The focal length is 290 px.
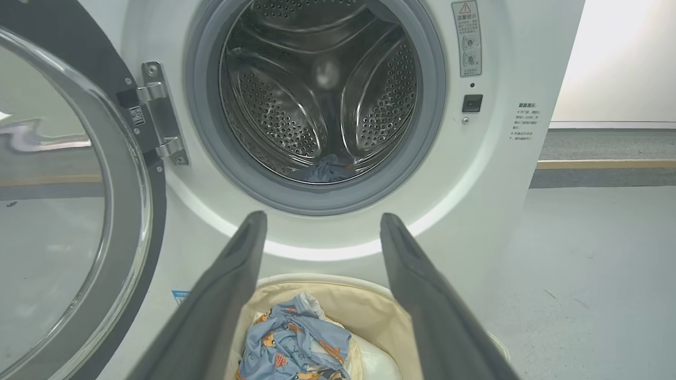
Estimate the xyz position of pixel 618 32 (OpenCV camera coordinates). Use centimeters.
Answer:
(111.5, -62.8, 110.6)

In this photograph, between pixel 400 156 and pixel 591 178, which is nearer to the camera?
pixel 400 156

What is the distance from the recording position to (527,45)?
1.021 ft

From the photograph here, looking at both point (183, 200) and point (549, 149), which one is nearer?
point (183, 200)

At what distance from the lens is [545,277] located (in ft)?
2.381

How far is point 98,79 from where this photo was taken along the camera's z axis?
0.269 metres

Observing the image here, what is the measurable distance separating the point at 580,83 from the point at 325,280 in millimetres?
1418

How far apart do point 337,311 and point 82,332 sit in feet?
1.119

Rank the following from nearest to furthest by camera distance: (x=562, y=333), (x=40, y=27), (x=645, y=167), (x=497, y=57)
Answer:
(x=40, y=27), (x=497, y=57), (x=562, y=333), (x=645, y=167)

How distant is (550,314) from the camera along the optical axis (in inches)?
24.77

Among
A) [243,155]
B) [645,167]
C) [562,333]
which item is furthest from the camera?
[645,167]

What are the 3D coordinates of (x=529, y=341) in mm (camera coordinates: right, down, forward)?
(383, 305, 576)

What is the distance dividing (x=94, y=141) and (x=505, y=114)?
1.428 feet

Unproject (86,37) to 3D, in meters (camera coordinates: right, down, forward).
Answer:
(-0.238, -0.145, 0.255)

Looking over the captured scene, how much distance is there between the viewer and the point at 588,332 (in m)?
0.587

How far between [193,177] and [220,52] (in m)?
0.178

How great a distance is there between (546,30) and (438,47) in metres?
0.112

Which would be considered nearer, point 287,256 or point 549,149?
point 287,256

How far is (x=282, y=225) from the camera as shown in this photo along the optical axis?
45.9 centimetres

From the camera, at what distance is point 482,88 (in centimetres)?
35.0

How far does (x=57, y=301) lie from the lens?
246mm

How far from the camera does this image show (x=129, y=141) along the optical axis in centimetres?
23.6

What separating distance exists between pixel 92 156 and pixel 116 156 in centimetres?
2.7
